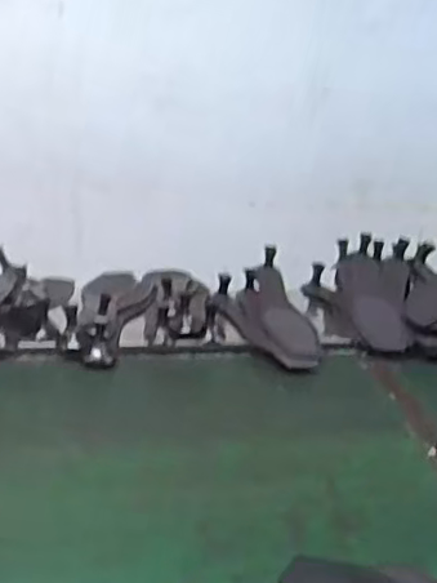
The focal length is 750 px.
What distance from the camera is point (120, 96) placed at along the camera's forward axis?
1837 millimetres

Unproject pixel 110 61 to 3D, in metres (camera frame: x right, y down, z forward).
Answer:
(-0.251, -0.532, 1.803)

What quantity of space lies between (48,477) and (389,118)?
152.7 cm

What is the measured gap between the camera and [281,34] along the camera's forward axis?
74.82 inches

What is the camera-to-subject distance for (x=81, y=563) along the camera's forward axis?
2.315 ft

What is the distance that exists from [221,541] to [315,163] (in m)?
1.447

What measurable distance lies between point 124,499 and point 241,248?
4.250 ft

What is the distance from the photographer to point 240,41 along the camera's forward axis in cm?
186.9

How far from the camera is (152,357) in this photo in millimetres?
1105

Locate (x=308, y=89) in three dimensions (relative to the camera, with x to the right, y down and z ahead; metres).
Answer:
(0.230, -0.512, 1.969)

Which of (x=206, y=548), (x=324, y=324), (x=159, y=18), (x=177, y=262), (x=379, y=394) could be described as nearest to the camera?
(x=206, y=548)

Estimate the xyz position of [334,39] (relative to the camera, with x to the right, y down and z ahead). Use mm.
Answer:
(289, -625, 1934)

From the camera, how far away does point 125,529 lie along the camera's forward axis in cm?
73.9

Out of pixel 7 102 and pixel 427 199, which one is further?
pixel 427 199

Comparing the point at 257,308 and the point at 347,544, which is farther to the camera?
the point at 257,308

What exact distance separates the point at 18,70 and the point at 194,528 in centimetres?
135.2

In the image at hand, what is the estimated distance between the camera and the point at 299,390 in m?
1.034

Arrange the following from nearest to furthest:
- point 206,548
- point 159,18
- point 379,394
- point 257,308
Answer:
1. point 206,548
2. point 379,394
3. point 257,308
4. point 159,18

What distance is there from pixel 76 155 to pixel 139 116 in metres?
0.180

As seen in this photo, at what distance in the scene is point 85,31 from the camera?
5.822 ft

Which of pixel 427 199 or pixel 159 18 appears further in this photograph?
pixel 427 199

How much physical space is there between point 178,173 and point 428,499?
124.1 cm

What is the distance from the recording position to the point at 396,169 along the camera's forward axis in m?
2.069
